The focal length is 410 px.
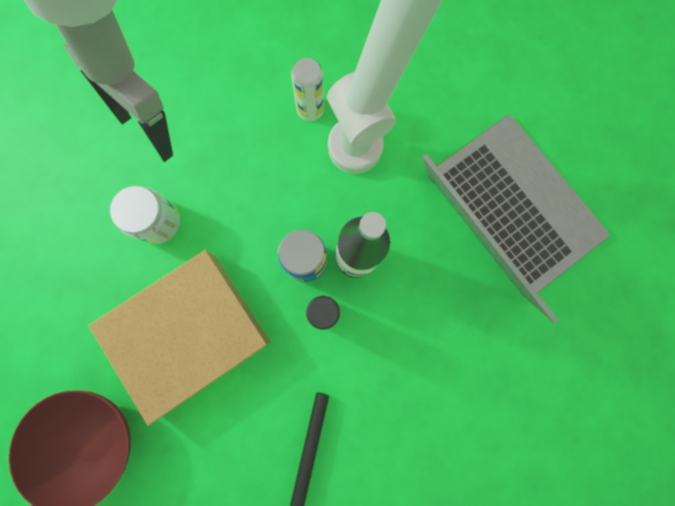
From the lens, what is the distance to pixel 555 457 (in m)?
0.73

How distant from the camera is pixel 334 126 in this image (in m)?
0.78

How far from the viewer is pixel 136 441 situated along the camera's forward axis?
721 millimetres

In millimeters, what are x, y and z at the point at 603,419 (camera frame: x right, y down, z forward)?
(483, 302, 744)

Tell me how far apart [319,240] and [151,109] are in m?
0.33

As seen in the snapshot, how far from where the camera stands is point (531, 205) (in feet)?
2.58

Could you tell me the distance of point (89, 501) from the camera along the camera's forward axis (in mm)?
660

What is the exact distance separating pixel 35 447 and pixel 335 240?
619 millimetres

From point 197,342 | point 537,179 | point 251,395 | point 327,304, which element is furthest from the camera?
point 537,179

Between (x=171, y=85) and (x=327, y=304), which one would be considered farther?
(x=171, y=85)

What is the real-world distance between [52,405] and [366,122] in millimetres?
695

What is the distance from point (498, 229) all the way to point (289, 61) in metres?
0.53

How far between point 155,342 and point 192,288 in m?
0.11

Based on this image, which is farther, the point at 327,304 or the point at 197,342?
the point at 197,342

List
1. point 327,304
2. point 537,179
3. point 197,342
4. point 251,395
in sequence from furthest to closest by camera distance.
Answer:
1. point 537,179
2. point 251,395
3. point 197,342
4. point 327,304

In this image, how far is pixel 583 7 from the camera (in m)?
0.86

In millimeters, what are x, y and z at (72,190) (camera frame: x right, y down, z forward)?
(-505, -120, 783)

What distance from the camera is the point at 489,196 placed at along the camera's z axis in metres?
0.79

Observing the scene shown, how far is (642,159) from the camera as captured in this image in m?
0.82

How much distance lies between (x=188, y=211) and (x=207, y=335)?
245mm

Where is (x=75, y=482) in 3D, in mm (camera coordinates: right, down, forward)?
(-442, 388, 692)

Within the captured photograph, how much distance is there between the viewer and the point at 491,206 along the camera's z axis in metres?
0.78
